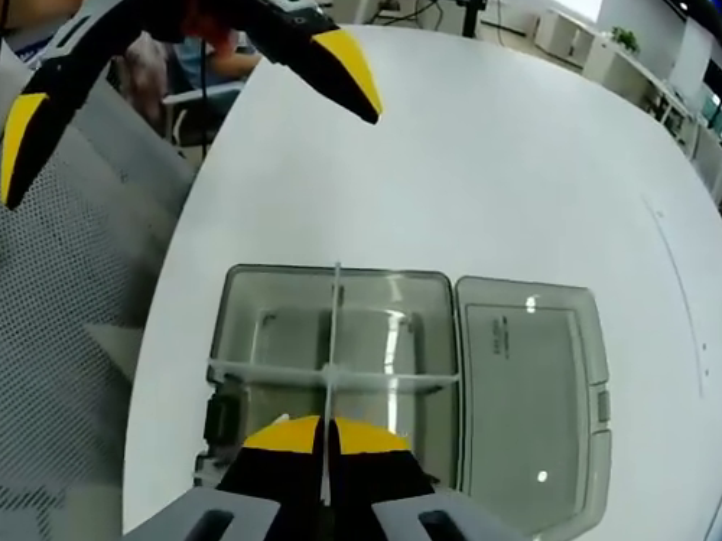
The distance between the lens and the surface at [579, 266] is 218 mm.
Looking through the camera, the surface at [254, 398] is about 158 mm away.
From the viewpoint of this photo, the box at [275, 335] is 178 mm away.
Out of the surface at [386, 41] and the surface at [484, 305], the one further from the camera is the surface at [386, 41].
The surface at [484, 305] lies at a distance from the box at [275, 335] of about 125 mm.
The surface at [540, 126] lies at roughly 325 mm from the camera.
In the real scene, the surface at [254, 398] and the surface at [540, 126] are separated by 439 mm, point to point.
